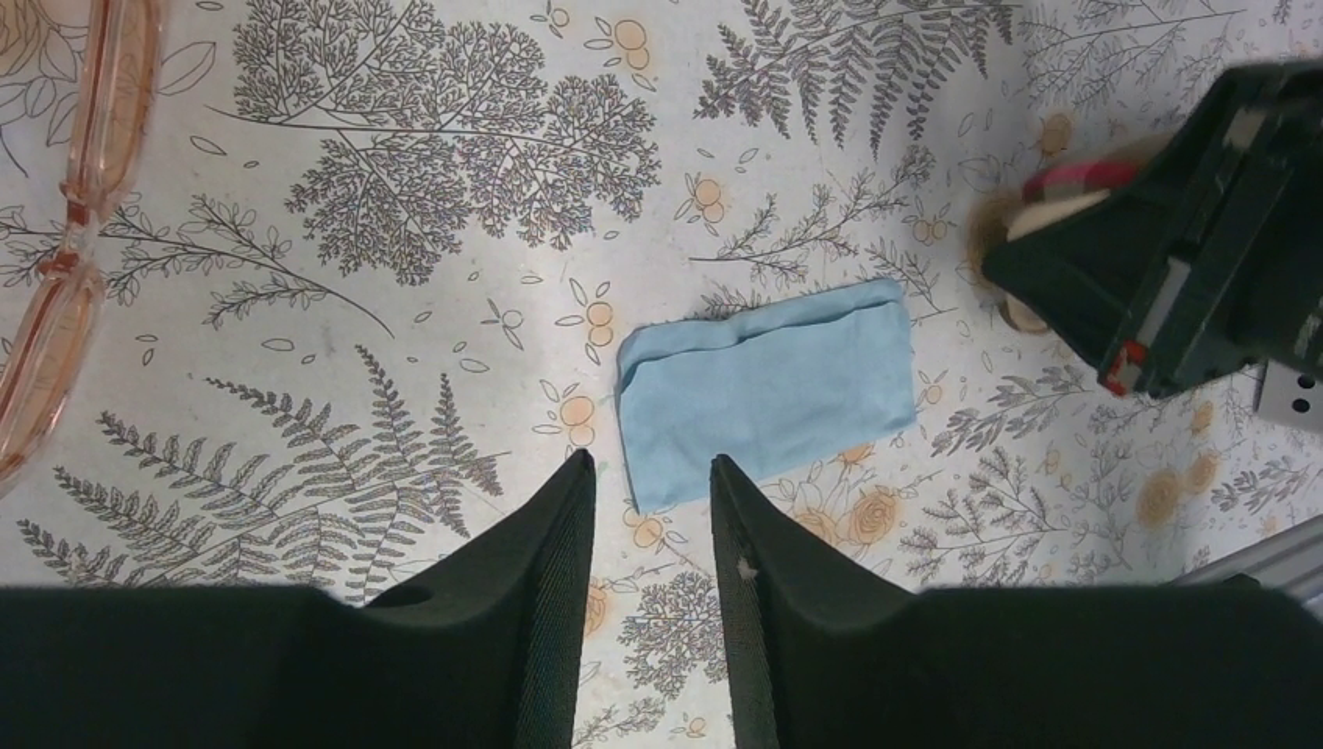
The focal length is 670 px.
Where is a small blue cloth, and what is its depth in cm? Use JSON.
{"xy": [774, 386], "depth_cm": 27.9}
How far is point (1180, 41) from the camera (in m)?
0.331
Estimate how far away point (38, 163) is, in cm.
17.6
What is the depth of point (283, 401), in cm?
21.1
